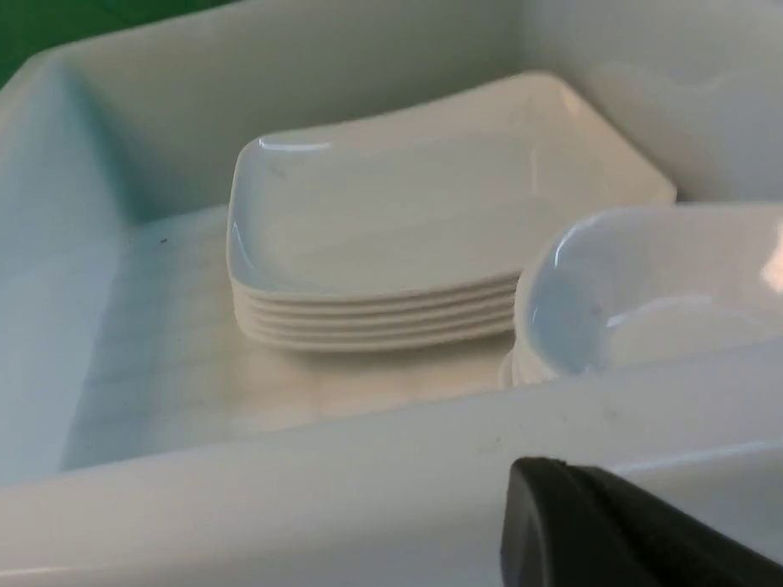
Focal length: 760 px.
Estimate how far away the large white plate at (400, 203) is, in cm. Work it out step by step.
Physical size ≈ 23.0 cm
Edges: (227, 245), (632, 147)
Size in pixels = √((632 - 227)² + (245 - 147)²) = 417 px
Depth = focal length · physical size / size in pixels = 760 · 23.0 / 417 = 41.9 cm
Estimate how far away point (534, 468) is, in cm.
10.9
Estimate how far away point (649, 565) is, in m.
0.086
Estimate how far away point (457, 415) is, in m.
0.154
